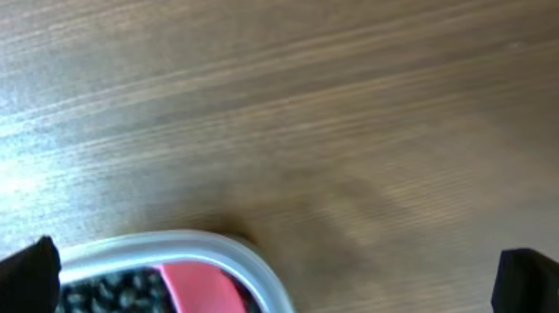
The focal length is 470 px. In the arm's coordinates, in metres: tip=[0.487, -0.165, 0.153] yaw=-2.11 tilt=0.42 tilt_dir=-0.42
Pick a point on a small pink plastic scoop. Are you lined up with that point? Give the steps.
Small pink plastic scoop: at (205, 293)
Spot straight below the gripper: (301, 159)
Gap right in the image ≈ -0.043 m
Gap up in the image ≈ -0.057 m
Image right, in the arm's axes = (cos(yaw), sin(yaw)) = (cos(-2.11), sin(-2.11)) = (-0.513, -0.858)
Image up, in the arm's axes = (-sin(yaw), cos(yaw)) = (0.858, -0.513)
Move = gap right × image right + gap up × image up = -0.043 × (-0.513, -0.858) + (-0.057) × (0.858, -0.513) = (-0.027, 0.066) m
New position = tip + move = (0.487, -0.165) + (-0.027, 0.066) = (0.460, -0.099) m
Distance to move = √((-0.027)² + 0.066²) = 0.071 m
Lined up (within 0.02 m)? 0.071 ≥ 0.02, so no
